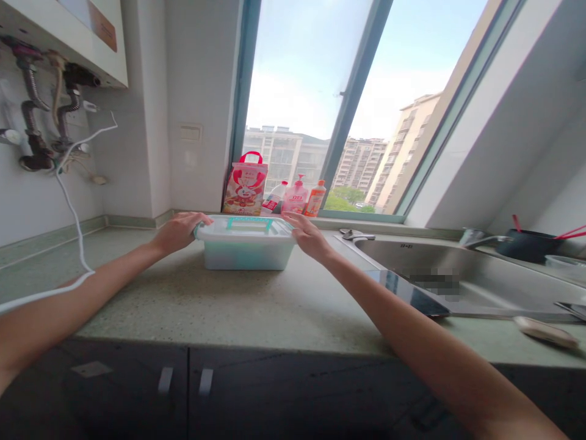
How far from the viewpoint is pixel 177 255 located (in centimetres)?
42.6

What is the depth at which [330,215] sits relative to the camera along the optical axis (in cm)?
110.5

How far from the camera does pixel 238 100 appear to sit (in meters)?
0.703

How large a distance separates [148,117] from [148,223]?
444 mm

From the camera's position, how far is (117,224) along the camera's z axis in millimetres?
551

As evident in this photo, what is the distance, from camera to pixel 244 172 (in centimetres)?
71.1

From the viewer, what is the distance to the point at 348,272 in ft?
1.178

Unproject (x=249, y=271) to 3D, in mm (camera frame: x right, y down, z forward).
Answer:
(-105, 165, 445)

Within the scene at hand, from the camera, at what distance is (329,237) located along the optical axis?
0.842m

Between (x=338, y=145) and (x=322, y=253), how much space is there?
71.1 cm

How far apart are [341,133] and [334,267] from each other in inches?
30.64

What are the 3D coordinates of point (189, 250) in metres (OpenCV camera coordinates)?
(-0.279, 0.110, 0.463)

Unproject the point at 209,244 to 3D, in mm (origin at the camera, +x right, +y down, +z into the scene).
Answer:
(-179, 70, 382)

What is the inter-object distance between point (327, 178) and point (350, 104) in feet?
1.221

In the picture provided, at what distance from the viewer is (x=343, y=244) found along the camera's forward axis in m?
0.771

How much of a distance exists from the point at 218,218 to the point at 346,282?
339 mm

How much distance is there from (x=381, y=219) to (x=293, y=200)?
518 mm

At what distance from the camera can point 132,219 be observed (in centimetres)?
55.4
